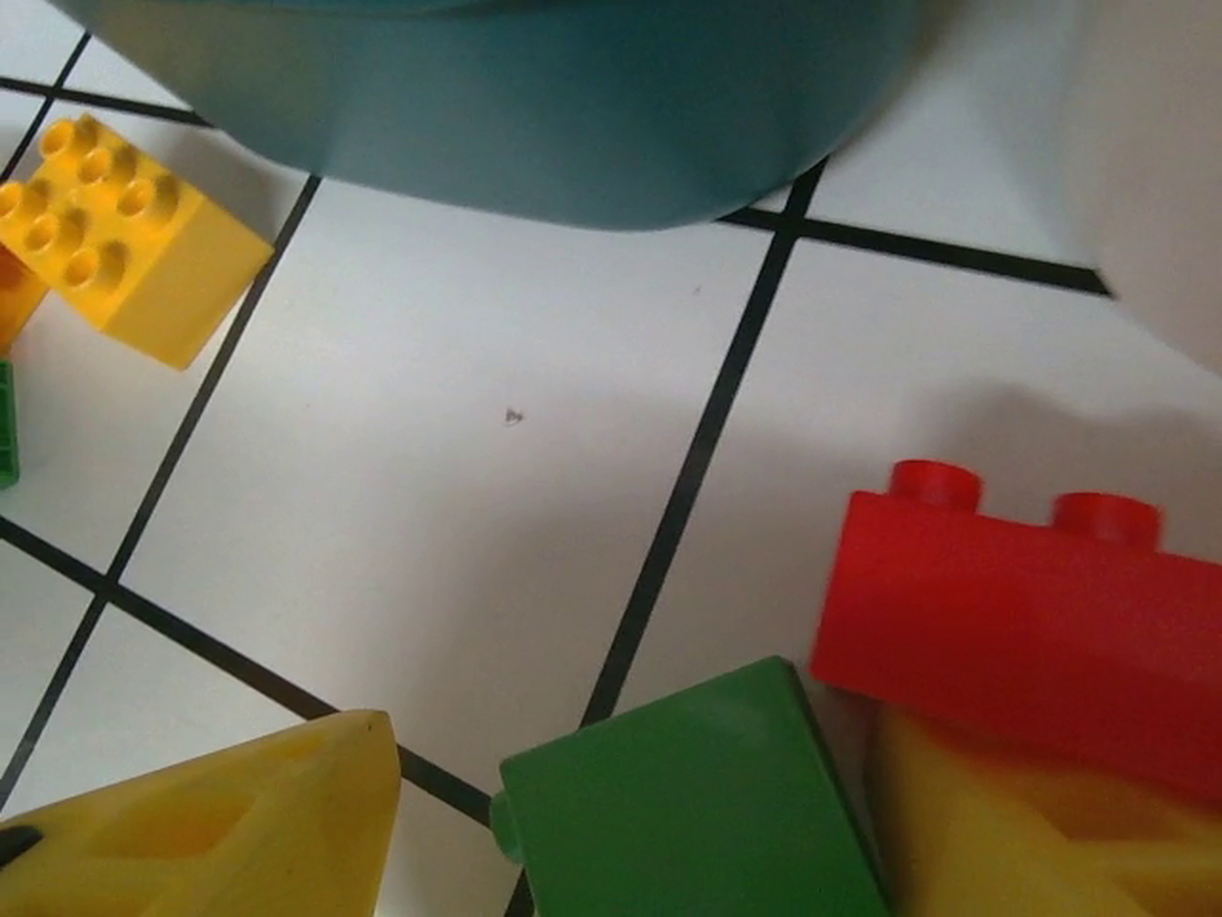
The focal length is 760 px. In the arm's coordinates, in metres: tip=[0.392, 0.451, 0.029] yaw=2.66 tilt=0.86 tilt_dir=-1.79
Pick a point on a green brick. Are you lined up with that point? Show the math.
Green brick: at (697, 803)
Spot straight below the gripper: (627, 745)
Error right in the image ≈ 0.009 m
Error up in the image ≈ -0.007 m
Image right, in the arm's axes = (cos(yaw), sin(yaw)) = (cos(2.66), sin(2.66)) = (-0.886, 0.463)
Image up, in the arm's axes = (-sin(yaw), cos(yaw)) = (-0.463, -0.886)
Move = error right · image right + error up · image up = 0.009 · (-0.886, 0.463) + (-0.007) · (-0.463, -0.886) = (-0.005, 0.010) m
Target = tip + move = (0.392, 0.451) + (-0.005, 0.010) = (0.387, 0.461) m
Distance to move = √((-0.005)² + 0.010²) = 0.011 m
Lined up (within 0.02 m)? 0.011 < 0.02, so yes
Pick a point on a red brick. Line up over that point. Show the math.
Red brick: at (1032, 621)
Spot straight below the gripper: (627, 745)
Error right in the image ≈ 0.044 m
Error up in the image ≈ 0.009 m
Image right, in the arm's axes = (cos(yaw), sin(yaw)) = (cos(2.66), sin(2.66)) = (-0.886, 0.463)
Image up, in the arm's axes = (-sin(yaw), cos(yaw)) = (-0.463, -0.886)
Move = error right · image right + error up · image up = 0.044 · (-0.886, 0.463) + 0.009 · (-0.463, -0.886) = (-0.043, 0.012) m
Target = tip + move = (0.392, 0.451) + (-0.043, 0.012) = (0.349, 0.463) m
Distance to move = √((-0.043)² + 0.012²) = 0.045 m
Lined up before the move (within 0.02 m)? 0.045 ≥ 0.02, so no
